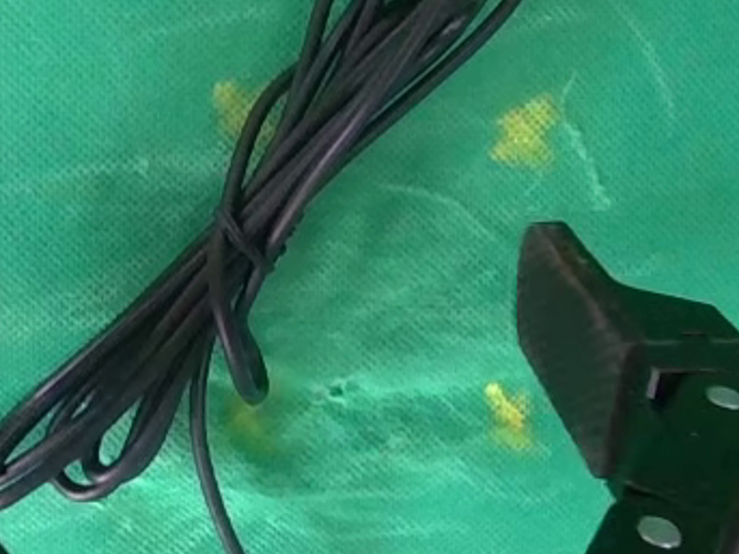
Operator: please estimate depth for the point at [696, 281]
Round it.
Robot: 8 in
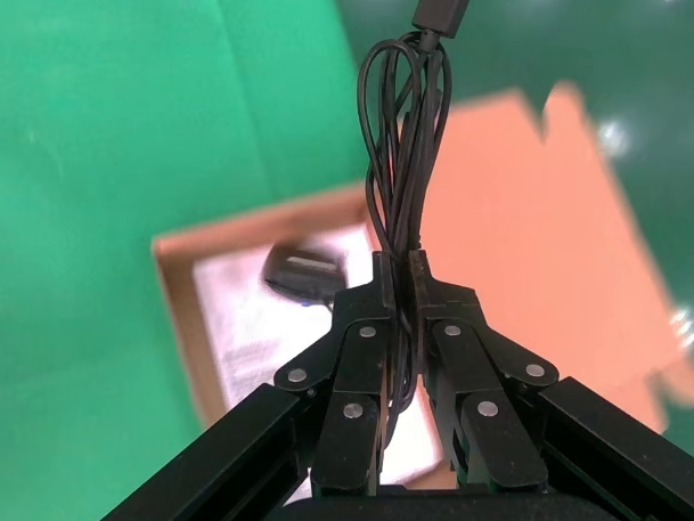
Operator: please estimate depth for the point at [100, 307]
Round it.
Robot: 14 in
